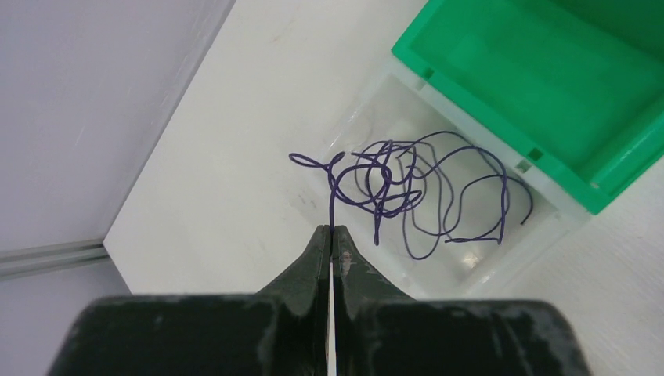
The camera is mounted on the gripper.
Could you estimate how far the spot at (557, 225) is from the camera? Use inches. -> 9.2
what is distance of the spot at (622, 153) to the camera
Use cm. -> 21.4
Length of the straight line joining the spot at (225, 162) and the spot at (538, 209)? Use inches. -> 13.8
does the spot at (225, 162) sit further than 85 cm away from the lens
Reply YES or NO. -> NO
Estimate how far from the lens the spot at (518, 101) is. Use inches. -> 10.9
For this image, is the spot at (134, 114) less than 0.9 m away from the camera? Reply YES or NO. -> YES
